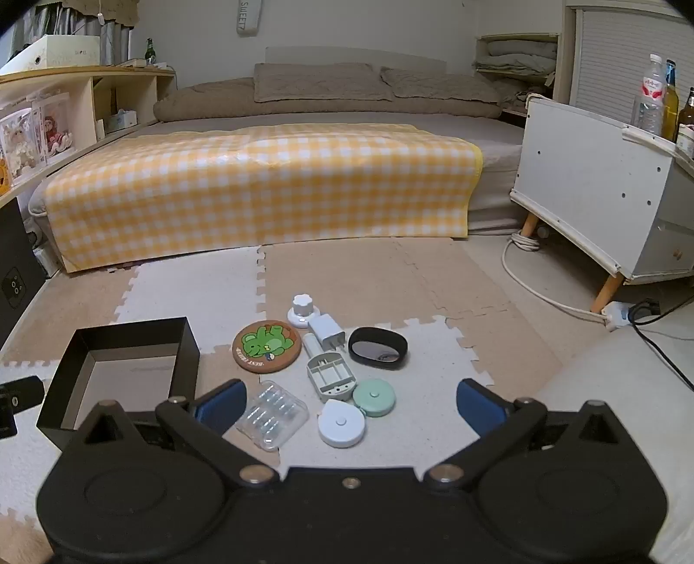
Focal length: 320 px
When you look at this photo, can you tell me which of the two, the empty black box near column 187, row 347 or the white charger near column 328, row 332, is positioned farther away from the camera that took it? Reply in plain English.
Out of the empty black box near column 187, row 347 and the white charger near column 328, row 332, the one further from the camera is the white charger.
Could you estimate how far the round frog coaster near column 267, row 346 is from the camera? Reply in plain English.
The range from the camera to the round frog coaster near column 267, row 346 is 43.6 cm.
Pick the farther one: the yellow checked cover near column 260, row 187 or the green tape measure near column 374, row 397. Reply in plain English.
In this photo, of the yellow checked cover near column 260, row 187 and the green tape measure near column 374, row 397, the more distant one is the yellow checked cover.
Answer this for the image: the grey battery holder near column 332, row 376 closer to the camera than the white tape measure near column 342, row 423?
No
Depth-wise, the spot at column 486, row 336 or the spot at column 537, row 73: which comes first? Reply in plain English.
Between the spot at column 486, row 336 and the spot at column 537, row 73, the one closer to the camera is the spot at column 486, row 336.
Can you tell how far the white knob near column 302, row 309 is from the camera? Reply in plain English.
The white knob near column 302, row 309 lies at roughly 47.3 cm from the camera.
Let me know the depth of the spot at column 480, row 60. Reply in plain English.
Seen from the camera, the spot at column 480, row 60 lies at a depth of 162.0 cm.
Compare the spot at column 261, row 145 with the spot at column 102, row 372: which one is closer to the camera? Reply in plain English.
Comparing how far the spot at column 261, row 145 and the spot at column 102, row 372 are from the camera, the nearer is the spot at column 102, row 372.
